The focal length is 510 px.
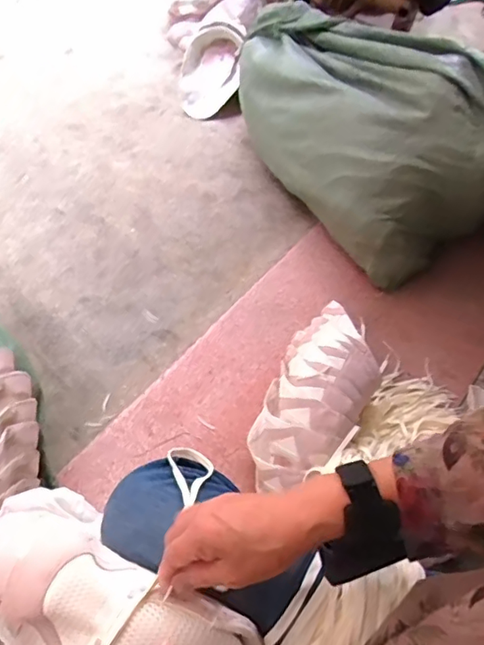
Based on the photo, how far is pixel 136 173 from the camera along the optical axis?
139.4 centimetres

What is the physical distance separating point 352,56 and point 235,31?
416 mm

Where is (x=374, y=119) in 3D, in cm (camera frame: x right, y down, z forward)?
(27.1, -41.2, 107.2)

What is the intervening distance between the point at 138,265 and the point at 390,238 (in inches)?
22.83

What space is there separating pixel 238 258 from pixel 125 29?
0.931 metres

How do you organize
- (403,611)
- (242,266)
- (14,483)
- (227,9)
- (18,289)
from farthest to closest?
(227,9)
(242,266)
(18,289)
(14,483)
(403,611)

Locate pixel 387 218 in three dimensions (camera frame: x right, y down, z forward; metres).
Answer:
(0.310, -0.221, 1.107)

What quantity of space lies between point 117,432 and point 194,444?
0.459 feet

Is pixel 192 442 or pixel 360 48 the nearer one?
pixel 192 442

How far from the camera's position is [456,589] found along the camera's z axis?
1.164 feet

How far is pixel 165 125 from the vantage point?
1.525 metres

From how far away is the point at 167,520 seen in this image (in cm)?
42.8

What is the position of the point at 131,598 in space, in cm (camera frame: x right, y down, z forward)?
(-8.3, 20.8, 37.4)

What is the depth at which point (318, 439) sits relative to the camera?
81.0 cm

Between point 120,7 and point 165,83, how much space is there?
0.284 meters

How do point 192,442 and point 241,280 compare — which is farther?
point 241,280

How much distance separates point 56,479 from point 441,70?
3.521ft

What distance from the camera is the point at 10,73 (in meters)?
1.469

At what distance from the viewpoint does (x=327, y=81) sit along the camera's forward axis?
1170mm

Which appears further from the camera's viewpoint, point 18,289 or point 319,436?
point 18,289

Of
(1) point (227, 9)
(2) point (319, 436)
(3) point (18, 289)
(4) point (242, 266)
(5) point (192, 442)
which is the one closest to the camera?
(2) point (319, 436)

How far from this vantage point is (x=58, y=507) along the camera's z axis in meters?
0.596

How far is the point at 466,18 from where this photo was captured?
2094 mm
